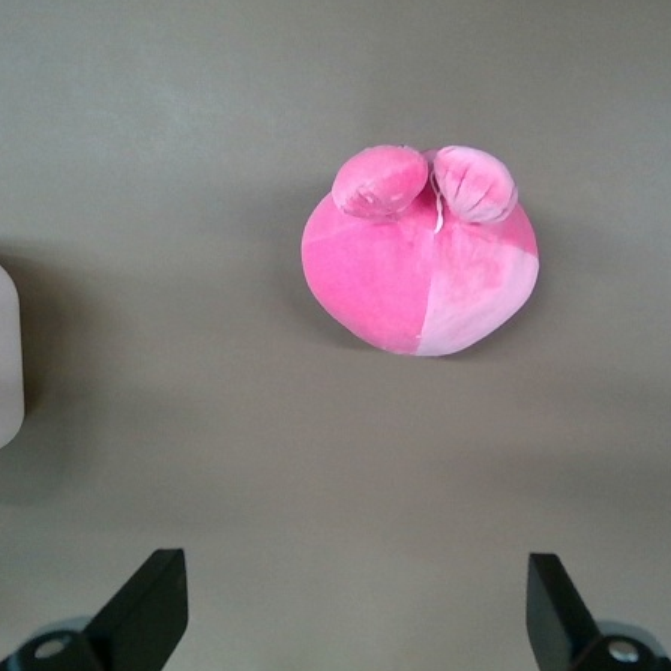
Input: Does the toy @ (x=419, y=249) appear on the right-hand side relative to the gripper? Yes or no?
Output: Yes.
Input: How much further along its pointing direction must the tool tip go to reach the level of the toy @ (x=419, y=249)? Tell me briefly.
Output: 231 mm ahead.
